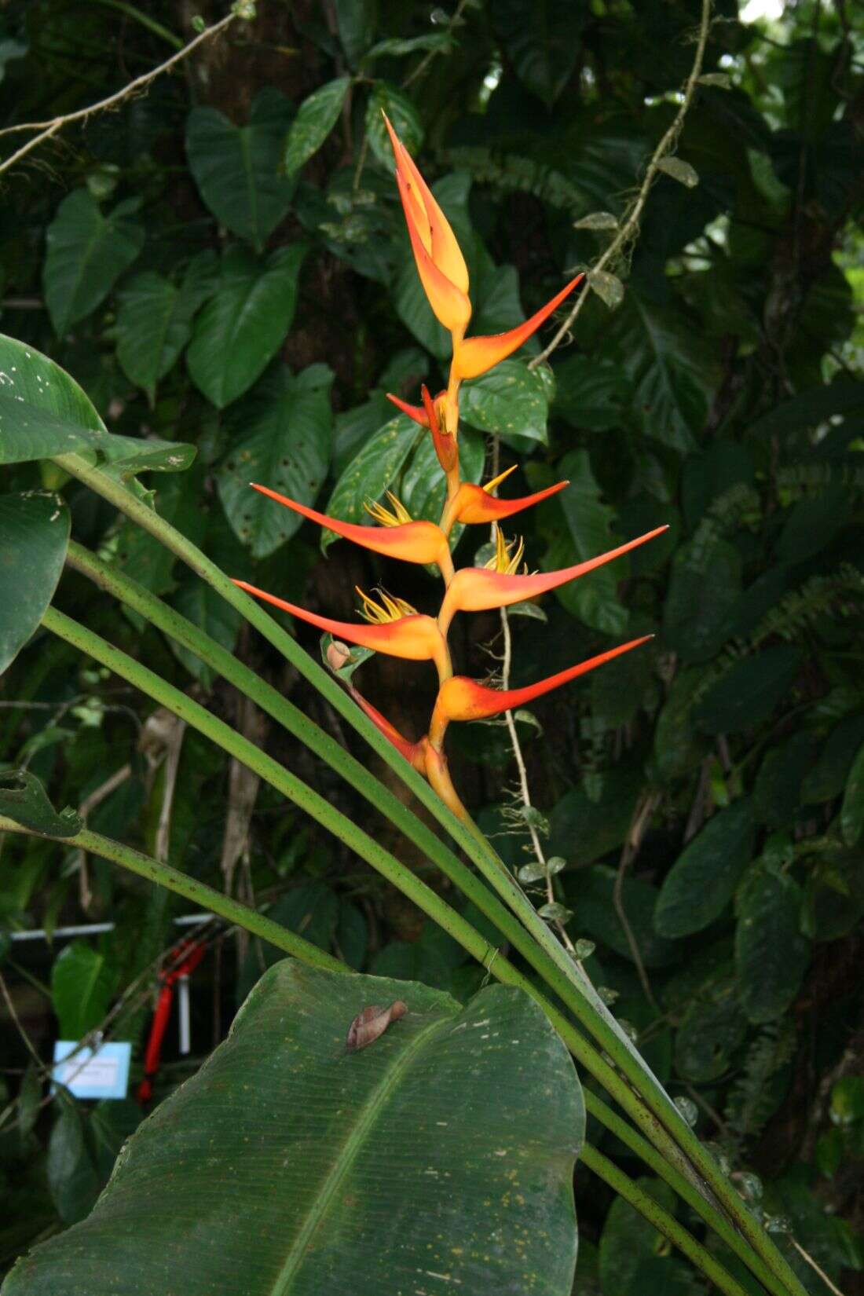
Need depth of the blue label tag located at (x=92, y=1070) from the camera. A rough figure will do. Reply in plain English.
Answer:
The camera sees the blue label tag located at (x=92, y=1070) at a depth of 2.1 metres.
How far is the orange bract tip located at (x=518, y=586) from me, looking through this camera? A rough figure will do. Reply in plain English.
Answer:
Seen from the camera, the orange bract tip located at (x=518, y=586) lies at a depth of 1.1 metres.
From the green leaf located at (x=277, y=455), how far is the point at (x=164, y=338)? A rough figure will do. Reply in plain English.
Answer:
distance from the green leaf located at (x=277, y=455) to the point at (x=164, y=338) is roughly 0.2 metres
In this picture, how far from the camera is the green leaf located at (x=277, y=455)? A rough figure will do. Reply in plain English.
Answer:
Looking through the camera, the green leaf located at (x=277, y=455) is about 1.8 metres away.
